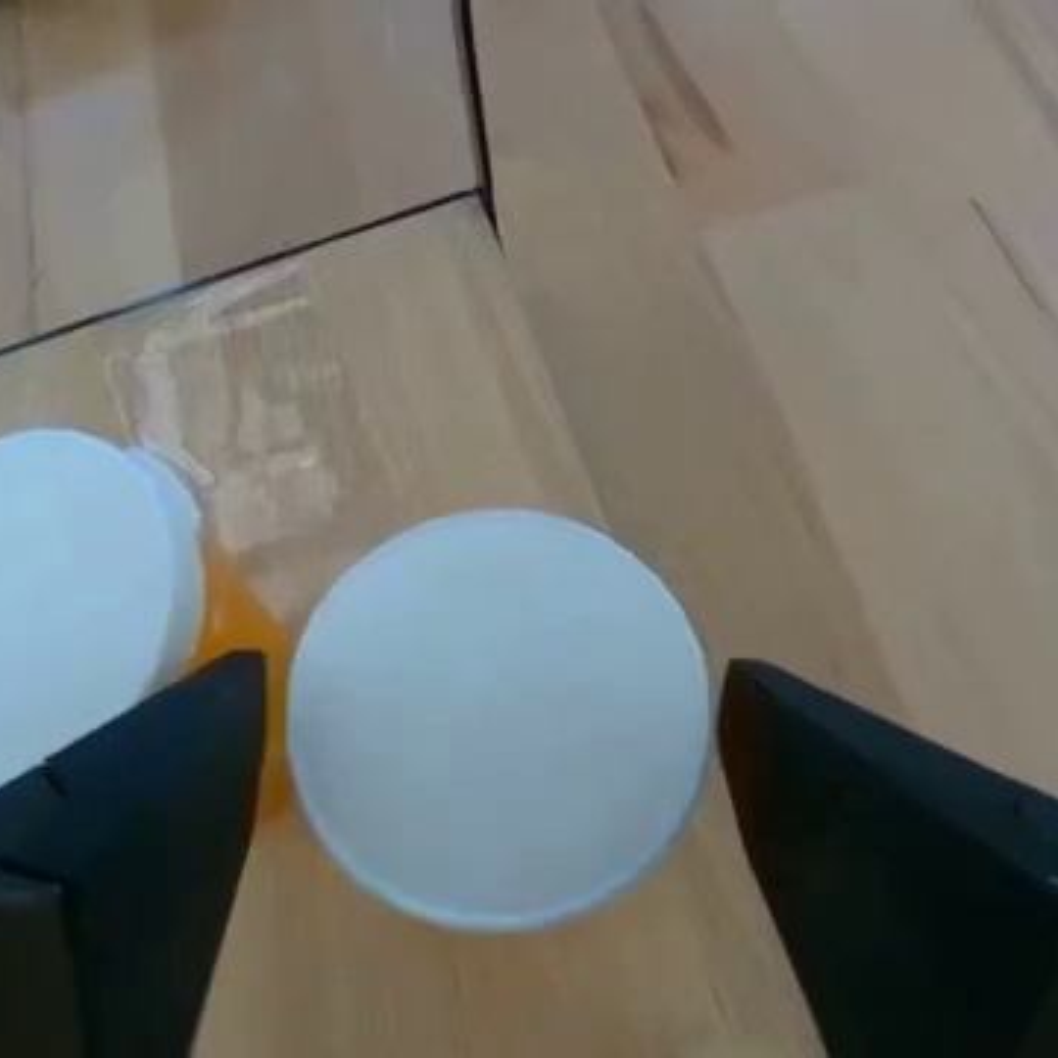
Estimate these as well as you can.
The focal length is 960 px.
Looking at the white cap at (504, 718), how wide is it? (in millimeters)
I'd estimate 48 mm.
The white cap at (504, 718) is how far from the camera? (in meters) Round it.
The white cap at (504, 718) sits about 0.11 m away.
